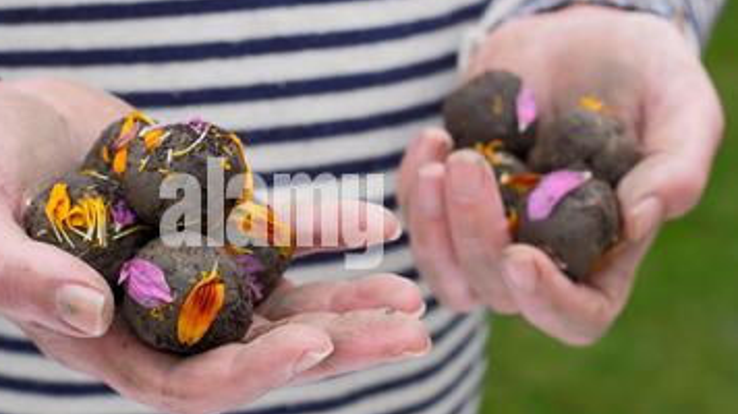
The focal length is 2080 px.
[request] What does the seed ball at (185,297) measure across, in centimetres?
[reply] 4.0 cm.
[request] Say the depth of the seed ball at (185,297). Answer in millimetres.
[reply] 612 mm.
